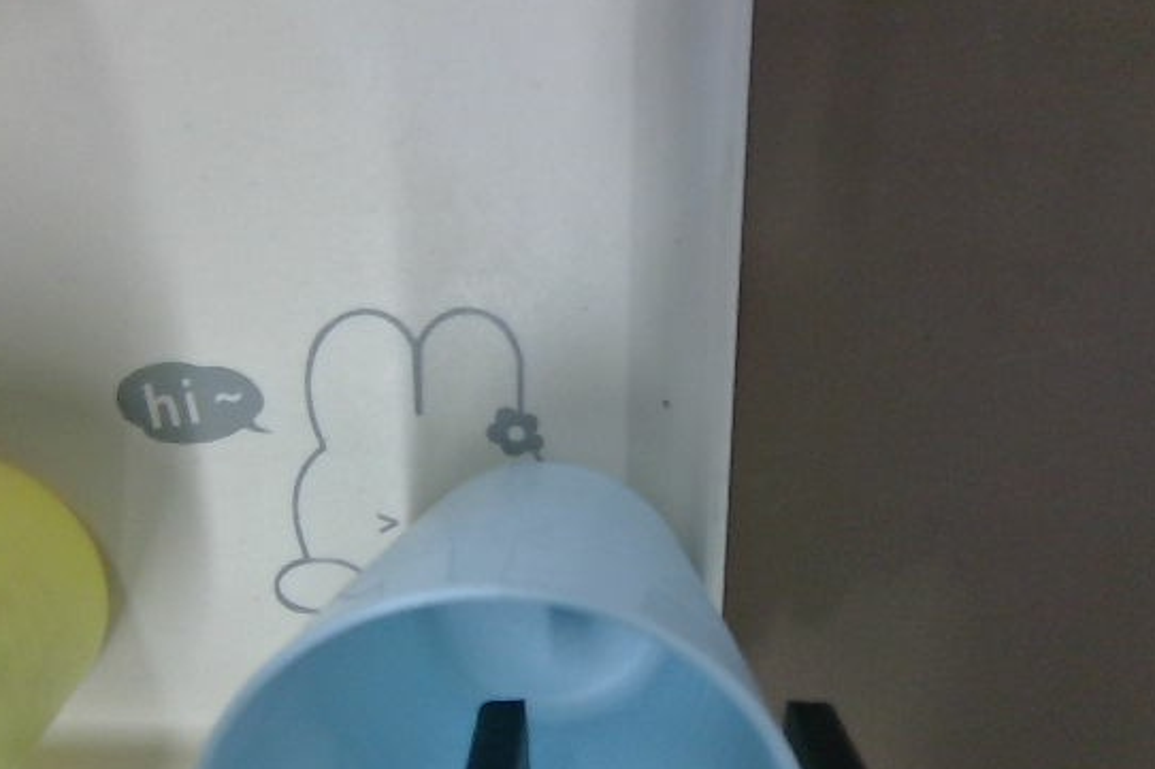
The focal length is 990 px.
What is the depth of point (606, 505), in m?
0.170
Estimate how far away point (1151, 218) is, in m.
0.181
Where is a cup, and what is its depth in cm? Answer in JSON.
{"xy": [542, 591], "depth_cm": 11.5}
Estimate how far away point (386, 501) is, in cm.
19.6
